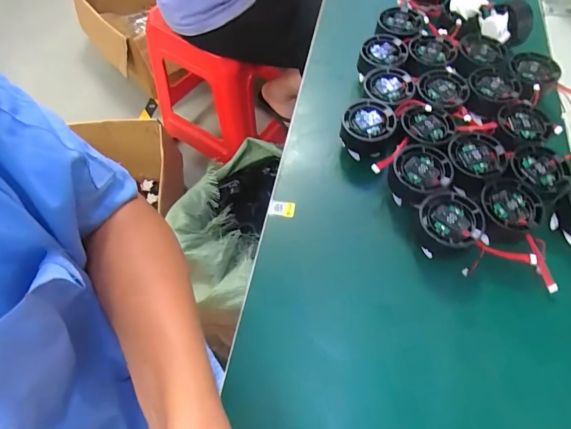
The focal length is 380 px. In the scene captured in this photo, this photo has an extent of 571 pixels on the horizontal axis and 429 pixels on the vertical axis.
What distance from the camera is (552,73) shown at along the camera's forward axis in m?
0.401

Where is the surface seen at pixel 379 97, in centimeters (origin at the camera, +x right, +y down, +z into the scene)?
(9.7, -12.1, 39.4)

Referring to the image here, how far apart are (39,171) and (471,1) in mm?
506

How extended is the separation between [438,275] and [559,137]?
0.227 meters

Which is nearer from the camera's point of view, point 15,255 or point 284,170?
point 15,255

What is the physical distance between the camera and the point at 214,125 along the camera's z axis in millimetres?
1402

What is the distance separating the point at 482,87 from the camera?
0.397 meters

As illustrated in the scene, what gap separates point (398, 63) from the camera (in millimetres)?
412

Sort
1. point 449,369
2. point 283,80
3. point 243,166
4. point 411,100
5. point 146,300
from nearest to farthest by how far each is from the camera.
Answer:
point 146,300, point 449,369, point 411,100, point 243,166, point 283,80

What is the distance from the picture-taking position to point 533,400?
0.287 m

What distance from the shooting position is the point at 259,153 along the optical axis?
883 millimetres

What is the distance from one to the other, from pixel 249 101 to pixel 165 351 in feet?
2.856

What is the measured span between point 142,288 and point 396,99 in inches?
11.83

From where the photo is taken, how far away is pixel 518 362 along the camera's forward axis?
0.988 feet

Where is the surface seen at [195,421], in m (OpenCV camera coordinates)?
(-0.052, 0.120, 0.220)

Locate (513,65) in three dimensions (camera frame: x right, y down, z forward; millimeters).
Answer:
(245, -160, 408)

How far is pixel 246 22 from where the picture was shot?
759mm

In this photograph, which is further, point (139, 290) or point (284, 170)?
point (284, 170)

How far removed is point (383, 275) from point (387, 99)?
0.590 ft

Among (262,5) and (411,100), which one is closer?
(411,100)

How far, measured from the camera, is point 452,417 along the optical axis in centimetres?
30.3

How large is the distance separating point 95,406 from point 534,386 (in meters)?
0.340

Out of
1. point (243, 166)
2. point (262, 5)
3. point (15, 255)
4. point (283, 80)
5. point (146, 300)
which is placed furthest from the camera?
point (283, 80)
